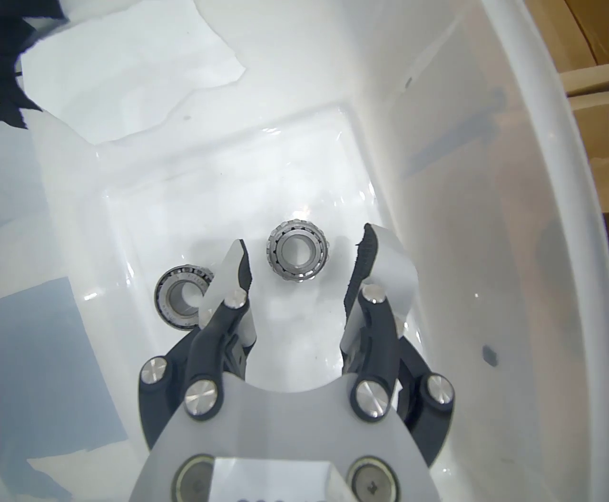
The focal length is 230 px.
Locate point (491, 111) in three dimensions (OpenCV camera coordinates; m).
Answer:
(0.057, -0.038, 0.062)

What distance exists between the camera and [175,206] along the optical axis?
0.467 feet

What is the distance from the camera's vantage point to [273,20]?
3.01 inches

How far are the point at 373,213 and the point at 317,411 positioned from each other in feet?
0.384

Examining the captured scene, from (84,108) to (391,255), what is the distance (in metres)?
0.135

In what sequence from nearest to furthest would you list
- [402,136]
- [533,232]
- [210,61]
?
1. [533,232]
2. [210,61]
3. [402,136]

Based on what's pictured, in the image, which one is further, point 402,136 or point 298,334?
point 298,334

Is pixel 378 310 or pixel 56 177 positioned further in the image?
pixel 56 177

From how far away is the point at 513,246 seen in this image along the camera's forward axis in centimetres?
6.9

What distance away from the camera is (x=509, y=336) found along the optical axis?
8.0 centimetres

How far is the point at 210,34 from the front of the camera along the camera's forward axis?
74 mm

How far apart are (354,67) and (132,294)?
0.186 metres

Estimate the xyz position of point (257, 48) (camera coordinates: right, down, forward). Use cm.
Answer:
(-1.6, -7.6, 8.6)

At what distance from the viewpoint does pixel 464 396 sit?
0.122 metres

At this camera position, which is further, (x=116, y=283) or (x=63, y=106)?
(x=116, y=283)

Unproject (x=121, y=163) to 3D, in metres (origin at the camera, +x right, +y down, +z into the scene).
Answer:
(-0.109, -0.048, 0.135)

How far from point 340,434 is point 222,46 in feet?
0.414

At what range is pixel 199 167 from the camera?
142 mm

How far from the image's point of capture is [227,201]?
14.3cm

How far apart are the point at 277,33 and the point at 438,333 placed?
0.563ft

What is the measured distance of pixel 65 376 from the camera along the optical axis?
0.142 m

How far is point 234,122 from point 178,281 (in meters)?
0.098

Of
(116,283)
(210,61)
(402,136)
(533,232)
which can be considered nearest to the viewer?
(533,232)
